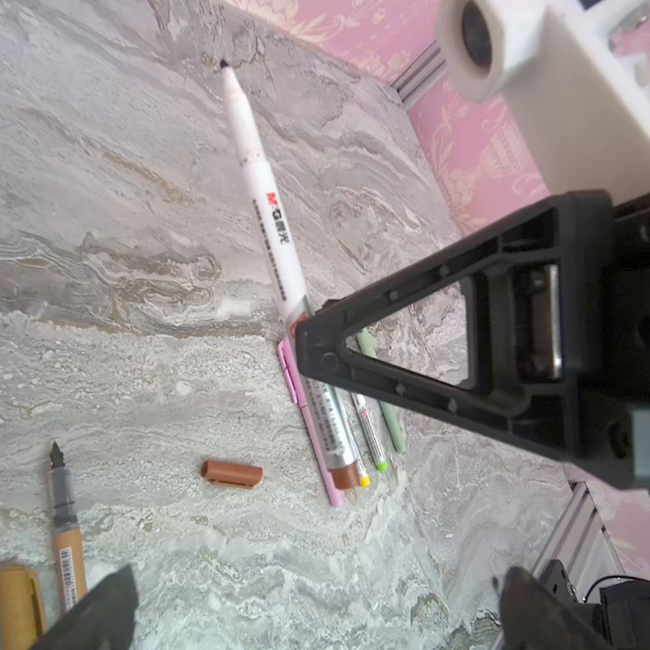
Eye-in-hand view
Thinking about the white pen seen at (266, 196), would the tan pen seen at (66, 531) need to go farther away from the camera or closer to the camera to end up in the same spot?
A: closer
B: farther
A
Which horizontal direction in the frame should the gripper slide to get away from the brown cap seen at (224, 473)?
A: left
B: right
B
For the tan pen seen at (66, 531) to reach the white pen seen at (266, 196), which vertical direction in the image does it need to move?
A: up
B: down
A
From the camera's view, to reach the brown cap seen at (224, 473), which way must the tan pen seen at (66, 531) travel horizontally?
A: right
B: left
A
Does pushing the gripper 12 inches ahead make its fingertips overshoot the brown cap seen at (224, 473)?
A: Yes
B: No
A
